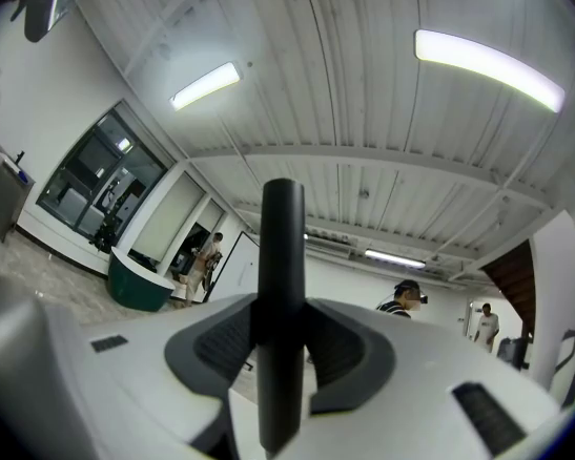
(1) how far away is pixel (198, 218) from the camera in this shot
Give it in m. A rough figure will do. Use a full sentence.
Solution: Pixel (198, 218) has a depth from the camera of 3.7 meters.
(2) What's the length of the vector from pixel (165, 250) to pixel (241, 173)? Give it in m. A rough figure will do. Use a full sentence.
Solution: Measured point to point, pixel (165, 250) and pixel (241, 173) are 2.5 meters apart.
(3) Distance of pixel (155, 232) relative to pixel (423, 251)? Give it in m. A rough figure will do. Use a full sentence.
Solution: The estimated distance from pixel (155, 232) to pixel (423, 251) is 5.4 meters.
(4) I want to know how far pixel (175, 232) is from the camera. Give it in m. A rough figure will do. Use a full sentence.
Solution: In this image, the depth of pixel (175, 232) is roughly 3.2 meters.
